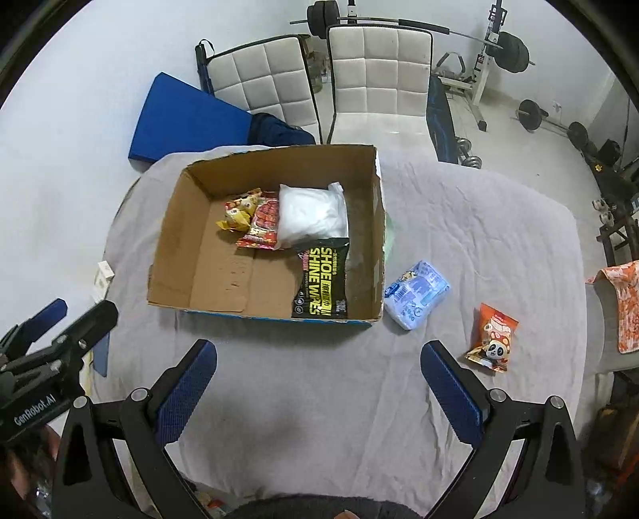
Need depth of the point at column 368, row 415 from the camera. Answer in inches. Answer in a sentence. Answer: The depth of the point at column 368, row 415 is 12.4 in.
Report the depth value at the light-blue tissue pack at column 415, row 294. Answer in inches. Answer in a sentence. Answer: The light-blue tissue pack at column 415, row 294 appears at a camera distance of 13.1 in.
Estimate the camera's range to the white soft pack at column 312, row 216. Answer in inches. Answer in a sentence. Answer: Looking through the camera, the white soft pack at column 312, row 216 is about 13.9 in away.
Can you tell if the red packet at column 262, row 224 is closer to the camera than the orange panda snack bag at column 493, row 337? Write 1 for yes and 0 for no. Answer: 0
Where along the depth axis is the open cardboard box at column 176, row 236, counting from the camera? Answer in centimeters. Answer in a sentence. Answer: Along the camera's viewing axis, the open cardboard box at column 176, row 236 is 37.1 cm out.
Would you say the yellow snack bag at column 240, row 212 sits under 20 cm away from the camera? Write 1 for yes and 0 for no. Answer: 0
